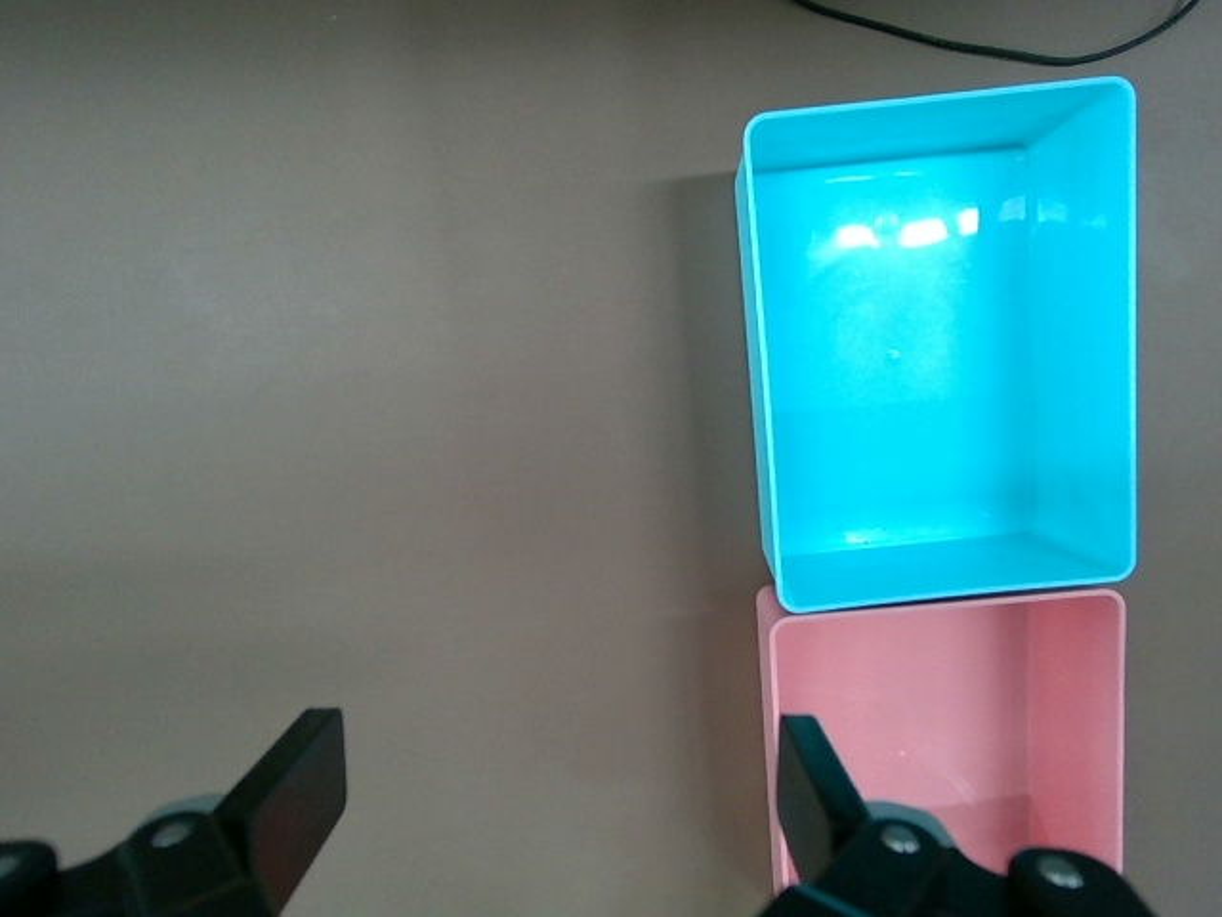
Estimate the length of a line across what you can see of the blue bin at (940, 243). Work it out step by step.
True size ≈ 32.1 cm
Opposite edges: (932, 97), (969, 594)
Size in the image = √((969 − 932)² + (594 − 97)²) = 498 px
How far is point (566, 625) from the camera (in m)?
0.60
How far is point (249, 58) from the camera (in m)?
0.54
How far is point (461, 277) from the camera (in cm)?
56.4
